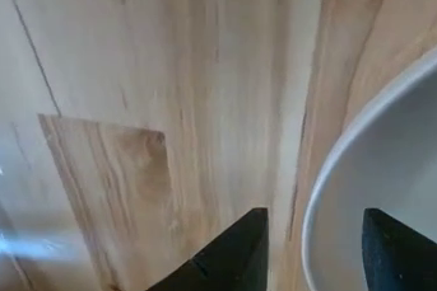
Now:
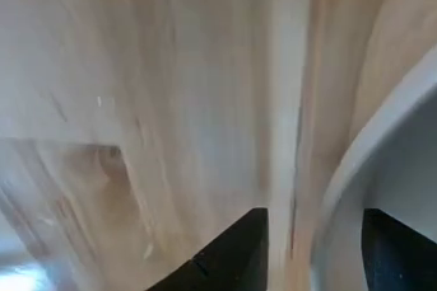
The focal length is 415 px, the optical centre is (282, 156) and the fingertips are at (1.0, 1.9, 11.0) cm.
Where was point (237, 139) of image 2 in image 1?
[255, 134]
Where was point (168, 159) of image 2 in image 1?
[200, 147]
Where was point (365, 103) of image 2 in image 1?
[352, 110]
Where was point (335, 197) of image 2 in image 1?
[327, 182]
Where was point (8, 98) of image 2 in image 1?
[88, 88]
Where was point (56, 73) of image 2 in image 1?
[128, 72]
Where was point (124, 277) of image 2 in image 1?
[148, 248]
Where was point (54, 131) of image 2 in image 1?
[116, 116]
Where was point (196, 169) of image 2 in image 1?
[221, 157]
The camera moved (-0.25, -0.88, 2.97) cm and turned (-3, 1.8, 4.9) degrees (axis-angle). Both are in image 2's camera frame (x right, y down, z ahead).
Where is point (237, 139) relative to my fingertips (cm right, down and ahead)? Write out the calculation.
Match in image 1: (255, 134)
Lens distortion: small
Without the rotation = (255, 134) rotated by (3, -1.8, -4.9) degrees = (239, 115)
Parallax in y = 115 - 139 = -24 px
Pixels from centre = 115 - 156 = -41 px
Depth = (focal length * move down - pixels from centre * move ahead) / parallax = (415 * (-0.88) - (-41) * 2.97) / (-24) = (-365.2 - (-121.77)) / (-24) = -243.43 / (-24) = 10.1 cm
Right of the camera = (x - centre x) * depth / focal length = (237 - 282) * 10.1 / 415 = -1.1 cm
Down from the camera = (y - centre y) * depth / focal length = (139 - 156) * 10.1 / 415 = -0.4 cm
From the fingertips = (right, down, depth) - fingertips = (-1.1, -0.4, 10.1) - (1.0, 1.9, 11.0) = (-2.1, -2.3, -0.9) cm
Would the fingertips close on that exact spot? no
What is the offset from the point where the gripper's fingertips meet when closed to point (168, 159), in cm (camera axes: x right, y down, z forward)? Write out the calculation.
Match in image 1: (200, 147)
Lens distortion: small
Without the rotation = (200, 147) rotated by (3, -1.8, -4.9) degrees = (185, 133)
Parallax in y = 133 - 159 = -26 px
Pixels from centre = 133 - 156 = -23 px
Depth = (focal length * move down - pixels from centre * move ahead) / parallax = (415 * (-0.88) - (-23) * 2.97) / (-26) = (-365.2 - (-68.31)) / (-26) = -296.89 / (-26) = 11.4 cm
Right of the camera = (x - centre x) * depth / focal length = (168 - 282) * 11.4 / 415 = -3.1 cm
Down from the camera = (y - centre y) * depth / focal length = (159 - 156) * 11.4 / 415 = 0.1 cm
From the fingertips = (right, down, depth) - fingertips = (-3.1, 0.1, 11.4) - (1.0, 1.9, 11.0) = (-4.1, -1.8, 0.4) cm
Would the fingertips close on that exact spot? maybe
